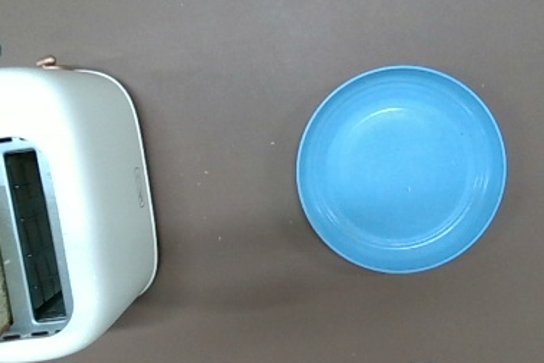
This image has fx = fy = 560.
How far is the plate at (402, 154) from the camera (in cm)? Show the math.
Actual span: about 19.9 cm
Edges: (297, 169), (505, 169)
Span in pixels = 505 - 297 = 208 px
Distance = focal length * actual span / span in pixels = 560 * 19.9 / 208 = 53.6 cm
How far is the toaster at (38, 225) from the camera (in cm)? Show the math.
Actual span: about 21.6 cm
Edges: (12, 68), (60, 356)
Span in pixels = sqrt((60 - 12)^2 + (356 - 68)^2) = 292 px
Distance = focal length * actual span / span in pixels = 560 * 21.6 / 292 = 41.4 cm
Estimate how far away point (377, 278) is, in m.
0.566
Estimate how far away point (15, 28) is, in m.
0.548
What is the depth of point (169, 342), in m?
0.582
